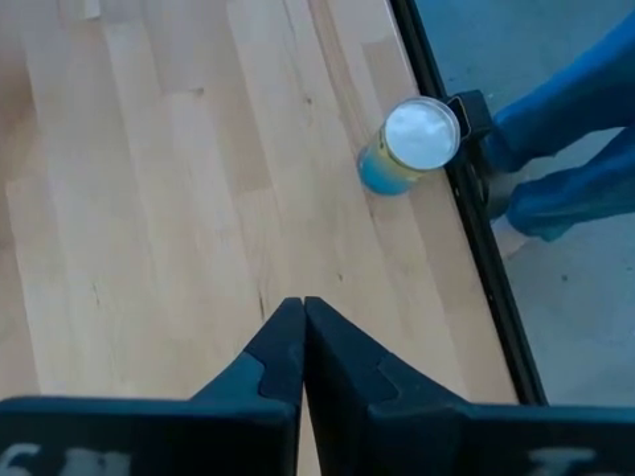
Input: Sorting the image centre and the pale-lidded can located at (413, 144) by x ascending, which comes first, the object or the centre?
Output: the centre
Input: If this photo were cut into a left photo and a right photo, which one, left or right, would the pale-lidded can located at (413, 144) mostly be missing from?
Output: left
